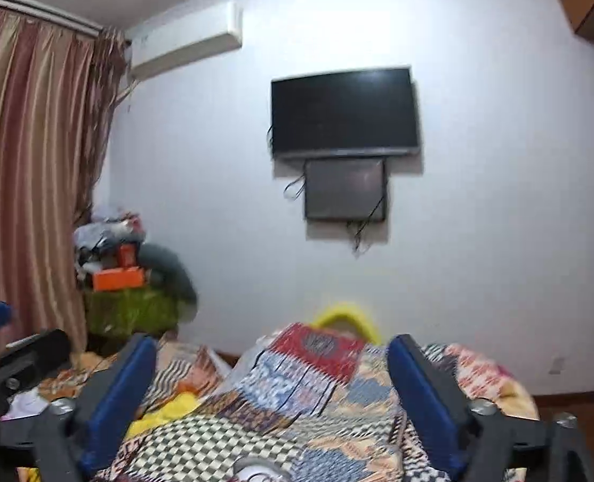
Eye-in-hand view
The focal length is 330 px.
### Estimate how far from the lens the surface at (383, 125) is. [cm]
Around 143.6 centimeters.

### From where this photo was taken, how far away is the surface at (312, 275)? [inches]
I'd say 66.3 inches.

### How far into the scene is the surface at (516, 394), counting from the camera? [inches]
About 24.5 inches.

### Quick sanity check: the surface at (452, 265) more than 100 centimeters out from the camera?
yes

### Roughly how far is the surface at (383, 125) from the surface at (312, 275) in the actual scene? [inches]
32.3 inches or so.

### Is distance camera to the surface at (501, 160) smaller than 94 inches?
yes

